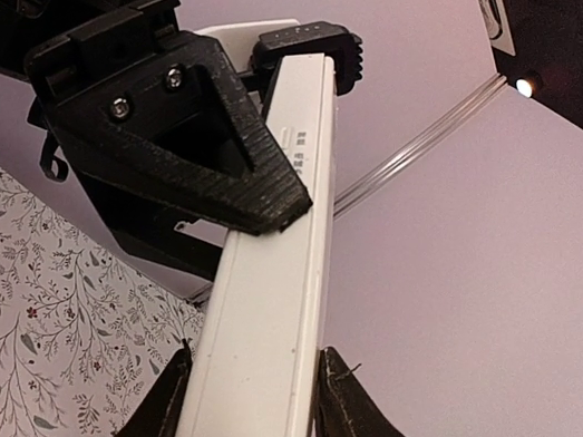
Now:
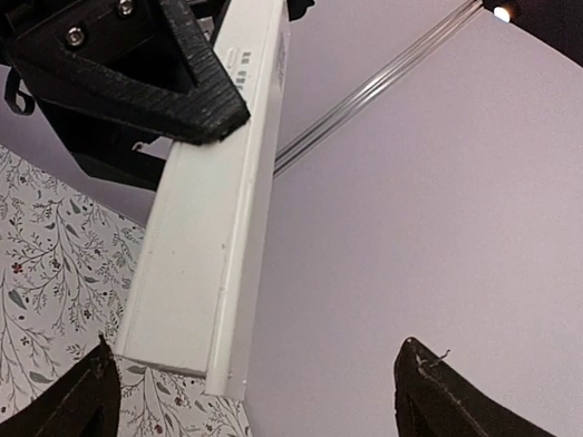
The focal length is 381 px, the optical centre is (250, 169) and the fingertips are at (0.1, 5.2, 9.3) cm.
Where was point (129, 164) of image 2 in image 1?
[172, 245]
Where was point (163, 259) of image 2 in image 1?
[224, 363]
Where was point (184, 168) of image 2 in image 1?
[243, 261]
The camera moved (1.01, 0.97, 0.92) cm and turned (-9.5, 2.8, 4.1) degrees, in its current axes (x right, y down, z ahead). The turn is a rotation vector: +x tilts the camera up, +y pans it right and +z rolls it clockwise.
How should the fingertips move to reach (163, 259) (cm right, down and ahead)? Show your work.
In image 1: (224, 363)
Lens distortion: large, but it mostly cancels out here
With the camera's turn undone = (224, 363) rotated by (9.5, -2.8, -4.1) degrees = (218, 291)
Parallax in x = 218 - 163 = 55 px
Pixels from centre = 218 - 250 = -32 px
Depth = (focal length × move right - pixels from centre × move ahead) / parallax = (381 × 1.01 - (-32) × 0.92) / 55 = (384.81 - (-29.44)) / 55 = 414.25 / 55 = 7.5 cm
Right of the camera = (x - centre x) × depth / focal length = (163 - 250) × 7.5 / 381 = -1.7 cm
Down from the camera = (y - centre y) × depth / focal length = (259 - 169) × 7.5 / 381 = 1.8 cm
Offset = (right, down, depth) - fingertips = (-1.7, 1.8, 7.5) - (0.1, 5.2, 9.3) = (-1.8, -3.4, -1.8) cm
Between the fingers? no
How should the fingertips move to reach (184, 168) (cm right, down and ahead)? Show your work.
In image 1: (243, 261)
Lens distortion: small
With the camera's turn undone = (243, 261) rotated by (9.5, -2.8, -4.1) degrees = (229, 197)
Parallax in x = 229 - 184 = 45 px
Pixels from centre = 229 - 250 = -21 px
Depth = (focal length × move right - pixels from centre × move ahead) / parallax = (381 × 1.01 - (-21) × 0.92) / 45 = (384.81 - (-19.32)) / 45 = 404.13 / 45 = 9.0 cm
Right of the camera = (x - centre x) × depth / focal length = (184 - 250) × 9.0 / 381 = -1.6 cm
Down from the camera = (y - centre y) × depth / focal length = (168 - 169) × 9.0 / 381 = 0.0 cm
Offset = (right, down, depth) - fingertips = (-1.6, 0.0, 9.0) - (0.1, 5.2, 9.3) = (-1.7, -5.2, -0.3) cm
Between the fingers? no
